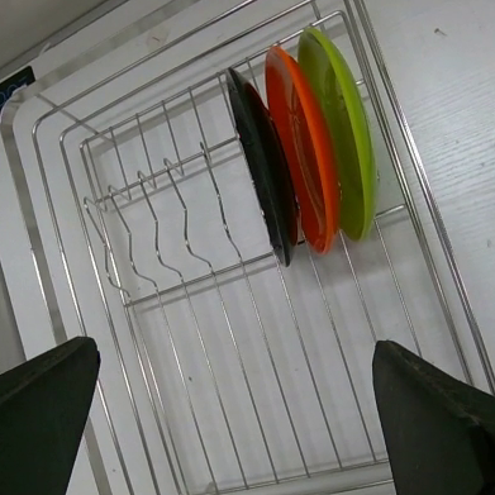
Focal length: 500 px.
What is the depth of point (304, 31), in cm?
32.8
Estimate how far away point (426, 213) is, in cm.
40.9
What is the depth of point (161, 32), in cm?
48.6
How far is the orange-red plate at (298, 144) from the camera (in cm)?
32.0
